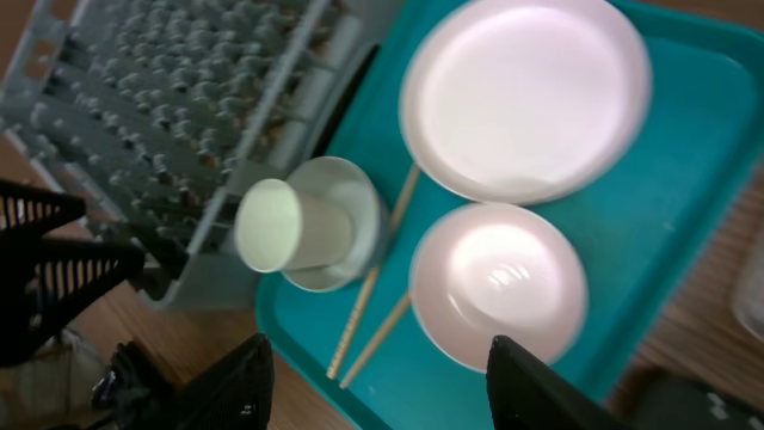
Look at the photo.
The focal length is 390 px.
The teal tray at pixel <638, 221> sits on which side of the fingers, left or right?
(A) left
(B) right

B

Would the hand remain short of the small white cup following a 100 mm forward move along its axis?
(A) No
(B) Yes

B

how much sideways and how much vertical for the gripper to target the white plate at pixel <529, 83>
(A) 124 mm to the right and 37 mm down
(B) 124 mm to the left and 37 mm up
(C) 124 mm to the right and 37 mm up
(D) 124 mm to the left and 37 mm down

C

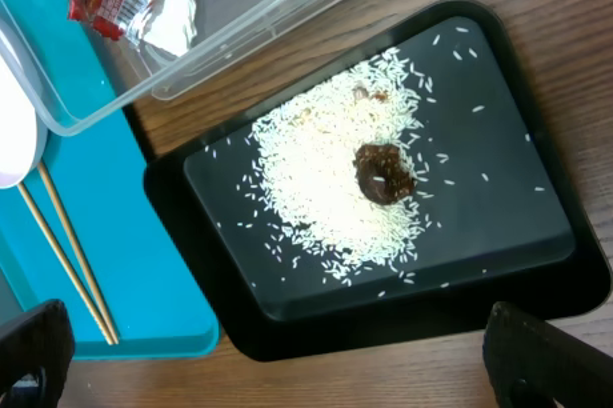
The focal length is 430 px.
The teal tray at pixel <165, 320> sits on which side of the fingers, left or right?
(A) left
(B) right

A

Would the hand remain short of the teal tray following a 190 mm forward move along its axis?
(A) No
(B) Yes

B

